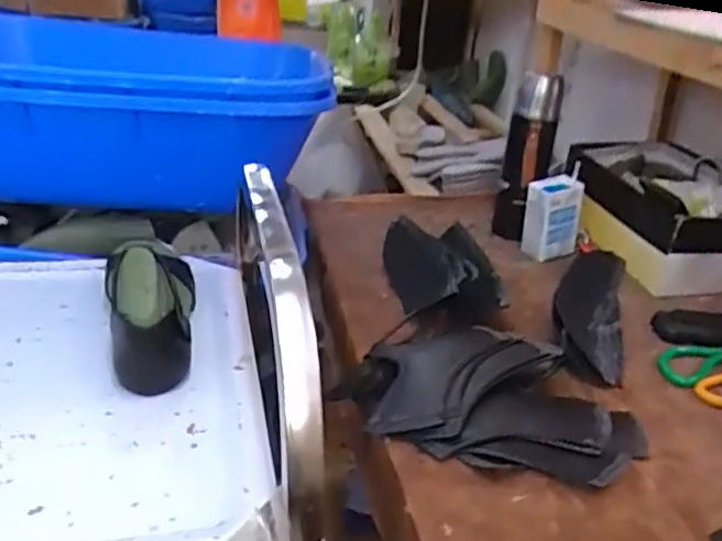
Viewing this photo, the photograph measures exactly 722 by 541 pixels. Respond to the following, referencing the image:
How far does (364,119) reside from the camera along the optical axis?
1.534 m

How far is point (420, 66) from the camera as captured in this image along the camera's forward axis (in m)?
1.619

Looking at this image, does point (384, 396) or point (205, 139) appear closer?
point (384, 396)

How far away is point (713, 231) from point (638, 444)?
354 millimetres

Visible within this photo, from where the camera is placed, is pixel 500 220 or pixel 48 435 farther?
pixel 500 220

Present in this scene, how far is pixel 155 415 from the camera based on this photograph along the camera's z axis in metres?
0.562

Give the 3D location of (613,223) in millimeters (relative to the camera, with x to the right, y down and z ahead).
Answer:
(376, -70, 1025)

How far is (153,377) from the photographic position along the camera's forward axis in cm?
58.7

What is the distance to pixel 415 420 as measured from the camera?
0.596m

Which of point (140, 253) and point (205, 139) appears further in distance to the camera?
point (205, 139)

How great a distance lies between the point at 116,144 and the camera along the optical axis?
2.776ft

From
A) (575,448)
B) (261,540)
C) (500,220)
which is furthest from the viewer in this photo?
(500,220)

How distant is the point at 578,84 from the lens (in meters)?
1.366

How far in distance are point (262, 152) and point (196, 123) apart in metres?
0.099

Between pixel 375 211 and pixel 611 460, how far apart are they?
555 mm

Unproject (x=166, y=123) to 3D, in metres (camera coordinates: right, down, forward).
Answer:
(-0.219, -0.166, 0.777)

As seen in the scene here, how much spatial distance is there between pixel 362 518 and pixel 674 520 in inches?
25.69

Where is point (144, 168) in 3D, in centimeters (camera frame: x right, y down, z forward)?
(-28.2, -13.3, 90.0)

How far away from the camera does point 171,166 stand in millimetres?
899

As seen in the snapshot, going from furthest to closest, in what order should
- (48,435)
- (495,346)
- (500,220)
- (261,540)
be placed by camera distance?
(500,220) → (495,346) → (48,435) → (261,540)

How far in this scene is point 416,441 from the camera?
0.591 m

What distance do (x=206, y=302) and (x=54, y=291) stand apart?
0.160 m

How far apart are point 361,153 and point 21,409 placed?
3.982 feet
